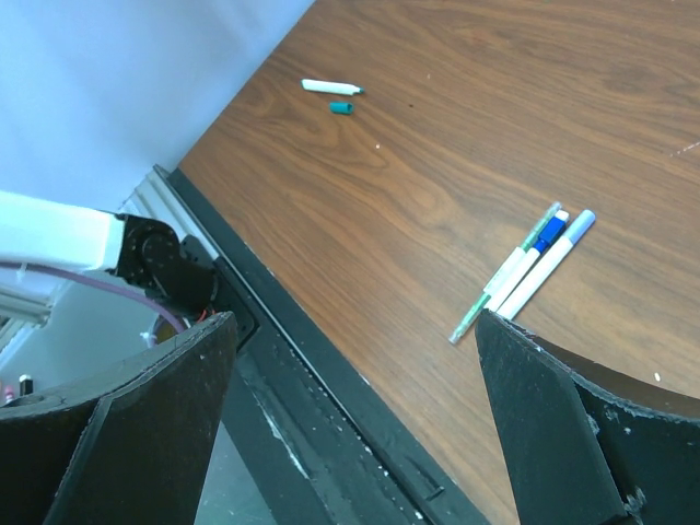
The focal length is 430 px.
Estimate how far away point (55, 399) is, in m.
0.07
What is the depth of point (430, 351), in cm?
38.6
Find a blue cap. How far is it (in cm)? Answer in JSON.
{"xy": [584, 221], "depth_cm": 35.4}
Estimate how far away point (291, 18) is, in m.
0.70
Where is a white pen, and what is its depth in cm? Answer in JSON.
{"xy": [336, 88], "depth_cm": 56.0}
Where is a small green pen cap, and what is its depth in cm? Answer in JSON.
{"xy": [343, 108], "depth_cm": 53.9}
